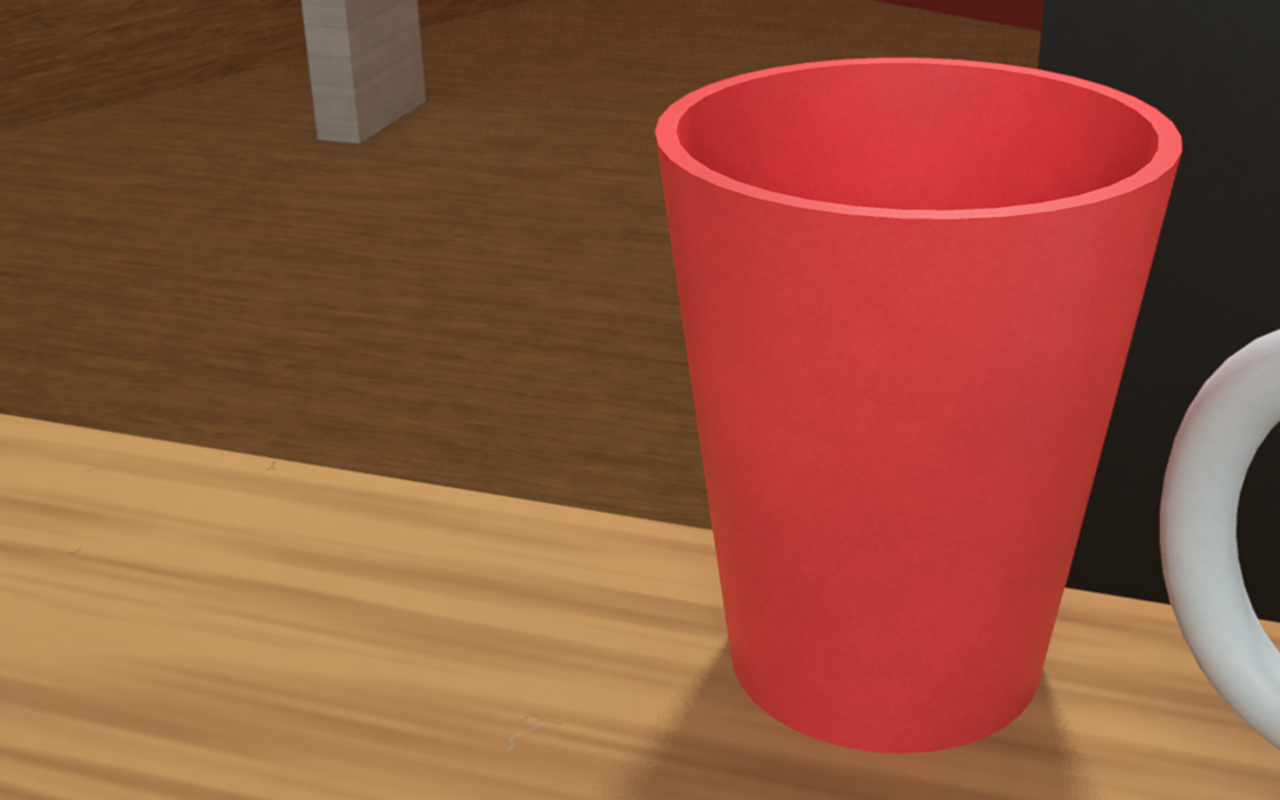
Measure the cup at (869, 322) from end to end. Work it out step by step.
True span: about 10.8 cm
Endpoints: (765, 711), (940, 59)
Apparent span = sqrt((940 - 765)^2 + (711 - 59)^2) = 675 px
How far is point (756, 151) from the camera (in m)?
0.26
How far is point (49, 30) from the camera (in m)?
3.35
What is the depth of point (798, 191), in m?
0.27
